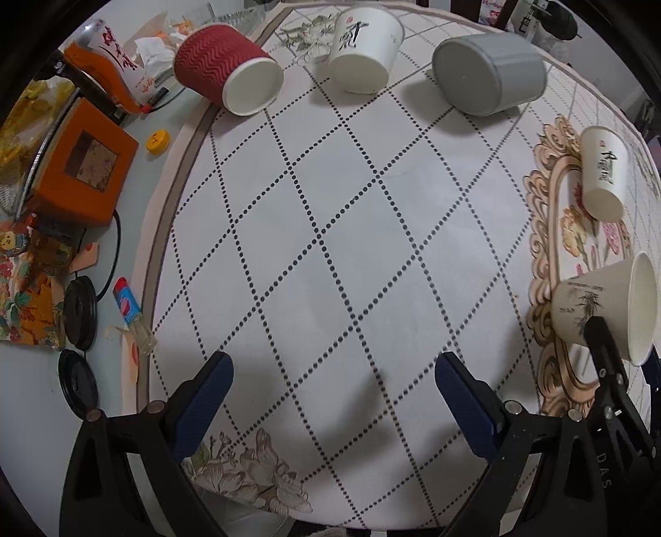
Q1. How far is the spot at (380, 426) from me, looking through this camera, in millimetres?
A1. 153 millimetres

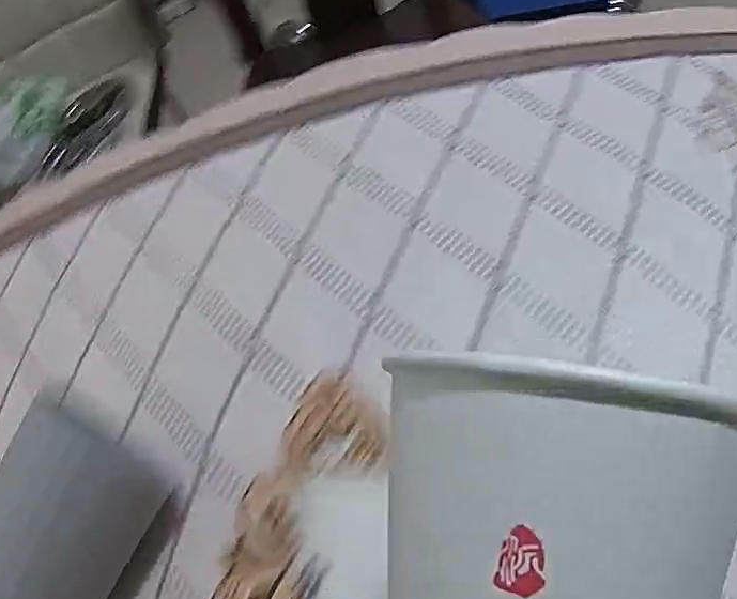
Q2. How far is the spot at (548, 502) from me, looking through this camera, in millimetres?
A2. 84 millimetres

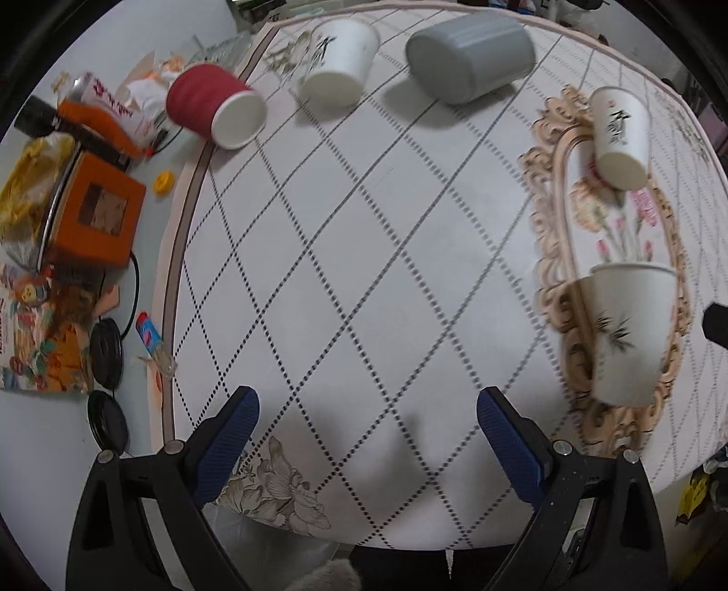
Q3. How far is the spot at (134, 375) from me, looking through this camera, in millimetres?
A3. 230 millimetres

